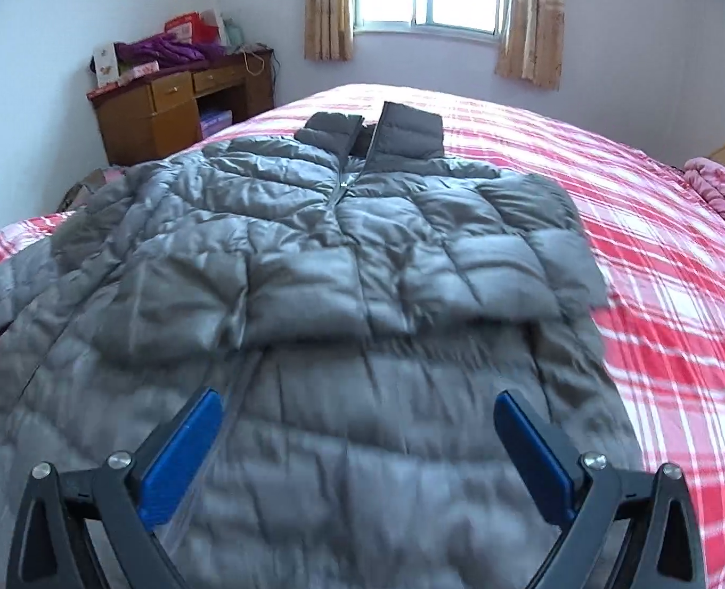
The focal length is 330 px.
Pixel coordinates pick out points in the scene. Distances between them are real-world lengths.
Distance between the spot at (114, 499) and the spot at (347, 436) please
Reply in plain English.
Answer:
My estimate is 0.109m.
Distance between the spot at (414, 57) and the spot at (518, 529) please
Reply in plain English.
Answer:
My estimate is 2.214m.
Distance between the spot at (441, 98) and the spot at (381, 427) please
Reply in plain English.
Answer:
My estimate is 1.146m.
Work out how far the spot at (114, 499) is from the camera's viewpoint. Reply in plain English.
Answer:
The spot at (114, 499) sits about 0.045m away.
